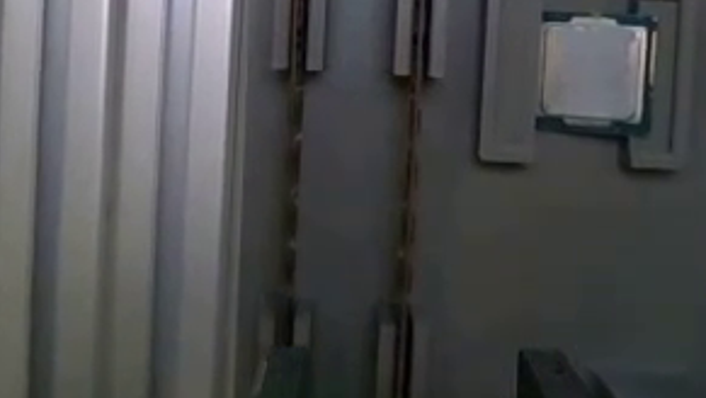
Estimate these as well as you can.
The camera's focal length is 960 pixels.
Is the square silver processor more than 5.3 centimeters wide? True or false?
False.
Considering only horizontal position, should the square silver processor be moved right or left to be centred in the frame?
Left.
